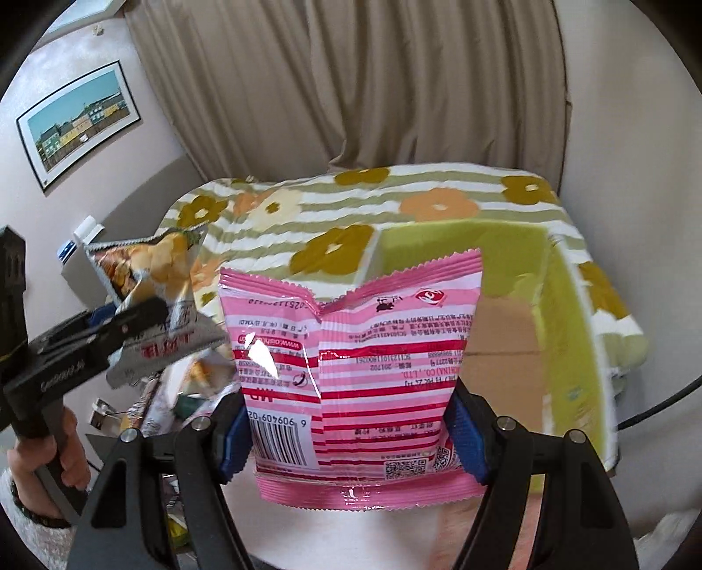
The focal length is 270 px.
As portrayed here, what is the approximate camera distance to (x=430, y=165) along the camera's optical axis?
3.497 feet

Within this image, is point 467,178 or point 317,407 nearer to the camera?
point 317,407

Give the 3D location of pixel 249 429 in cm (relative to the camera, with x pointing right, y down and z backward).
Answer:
(-3.9, 4.9, -8.7)

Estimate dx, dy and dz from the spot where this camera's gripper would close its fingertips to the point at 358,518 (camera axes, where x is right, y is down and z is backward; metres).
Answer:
(0.006, 0.214, -0.101)

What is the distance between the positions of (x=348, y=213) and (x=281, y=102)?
0.814 m

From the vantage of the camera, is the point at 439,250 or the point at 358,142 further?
the point at 358,142

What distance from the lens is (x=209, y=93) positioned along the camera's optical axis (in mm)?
1069

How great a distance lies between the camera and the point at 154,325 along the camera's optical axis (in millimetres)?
141

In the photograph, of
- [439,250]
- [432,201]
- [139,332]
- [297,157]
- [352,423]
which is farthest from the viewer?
[297,157]

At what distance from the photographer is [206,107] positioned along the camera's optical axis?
111.0 centimetres

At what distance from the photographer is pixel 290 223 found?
1.049m

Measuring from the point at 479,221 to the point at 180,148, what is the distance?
1.882 metres

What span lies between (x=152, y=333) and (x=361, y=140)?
1.367 meters

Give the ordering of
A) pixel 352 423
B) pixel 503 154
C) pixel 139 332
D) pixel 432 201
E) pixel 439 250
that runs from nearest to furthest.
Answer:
pixel 352 423, pixel 139 332, pixel 439 250, pixel 432 201, pixel 503 154

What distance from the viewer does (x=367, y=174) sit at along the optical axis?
44.91 inches

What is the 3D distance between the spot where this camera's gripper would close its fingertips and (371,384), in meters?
0.043

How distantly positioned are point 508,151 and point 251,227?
1311 millimetres

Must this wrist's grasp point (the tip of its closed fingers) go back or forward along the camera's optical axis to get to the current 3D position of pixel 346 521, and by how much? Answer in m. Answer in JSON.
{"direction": "forward", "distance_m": 0.101}

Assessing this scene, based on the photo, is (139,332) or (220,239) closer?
(139,332)

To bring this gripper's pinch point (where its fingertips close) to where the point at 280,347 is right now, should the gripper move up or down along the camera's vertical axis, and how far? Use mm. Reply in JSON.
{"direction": "up", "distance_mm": 20}

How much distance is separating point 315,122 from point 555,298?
1393mm

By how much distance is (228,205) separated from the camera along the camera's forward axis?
124.2 cm

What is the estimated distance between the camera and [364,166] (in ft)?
4.278

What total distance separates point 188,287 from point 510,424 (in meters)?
0.193

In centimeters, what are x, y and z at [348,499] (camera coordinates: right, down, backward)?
(-0.2, 8.3, -8.8)

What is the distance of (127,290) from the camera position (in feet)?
0.420

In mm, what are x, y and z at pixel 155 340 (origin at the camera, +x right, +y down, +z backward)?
(-133, 27, -144)
